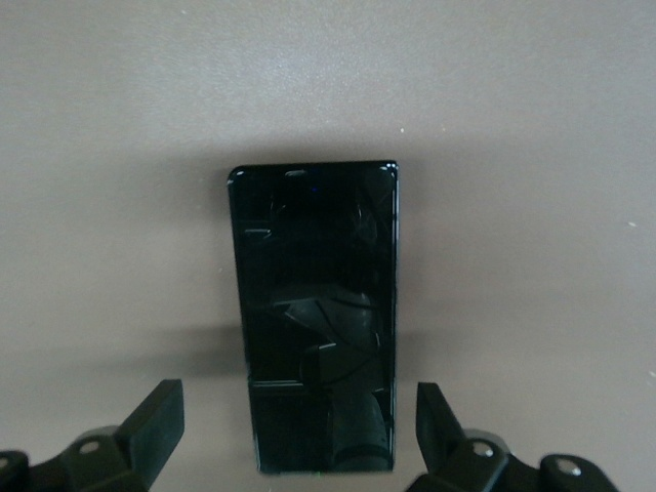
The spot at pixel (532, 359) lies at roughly 20 cm from the camera.
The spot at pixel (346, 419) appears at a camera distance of 19 cm.
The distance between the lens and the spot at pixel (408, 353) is 20 cm.
